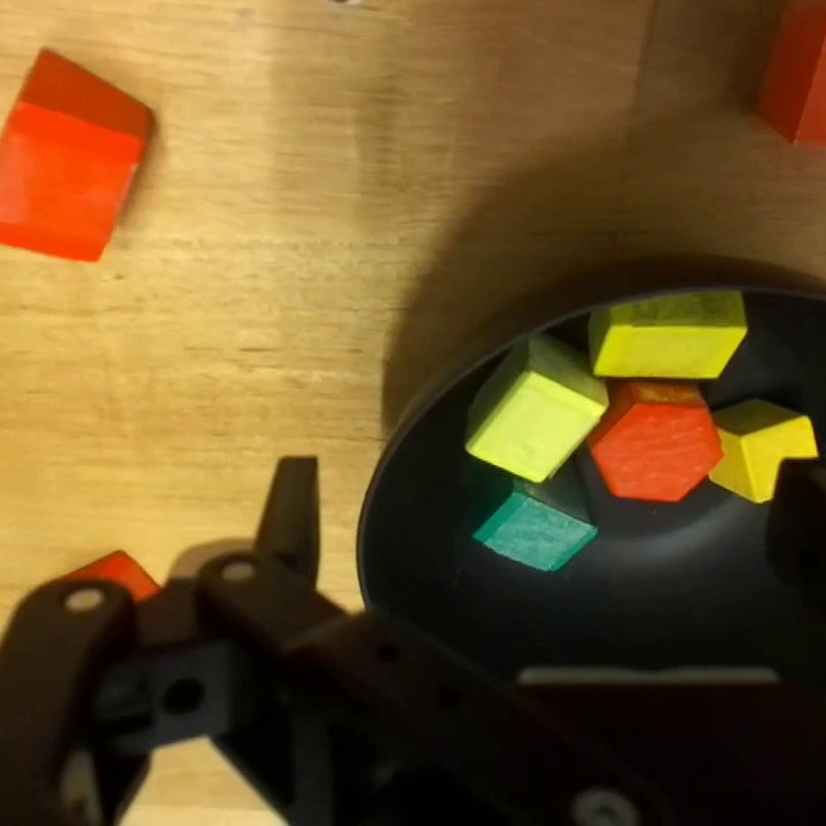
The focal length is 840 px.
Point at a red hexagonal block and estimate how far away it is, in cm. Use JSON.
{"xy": [655, 437], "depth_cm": 24.1}
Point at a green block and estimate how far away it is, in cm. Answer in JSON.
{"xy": [532, 517], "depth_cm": 26.1}
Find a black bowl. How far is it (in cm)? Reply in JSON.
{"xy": [665, 600], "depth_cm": 29.4}
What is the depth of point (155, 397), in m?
0.285
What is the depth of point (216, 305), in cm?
26.4
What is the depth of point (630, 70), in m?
0.219
